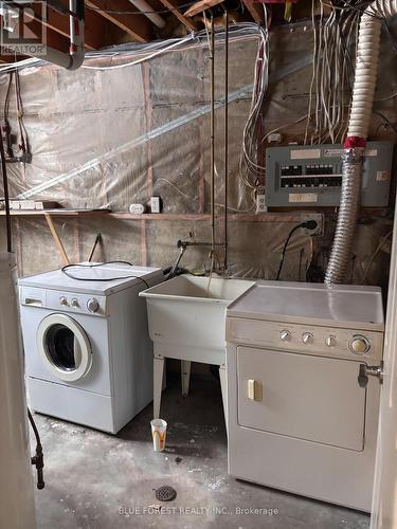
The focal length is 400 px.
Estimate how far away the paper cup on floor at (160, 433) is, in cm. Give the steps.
Edges: (158, 418), (161, 451)
Physical size ≈ 17.9 cm
Size in pixels = √((161 - 158)² + (451 - 418)²) = 33 px
Depth = focal length × physical size / size in pixels = 400 × 17.9 / 33 = 217.0 cm
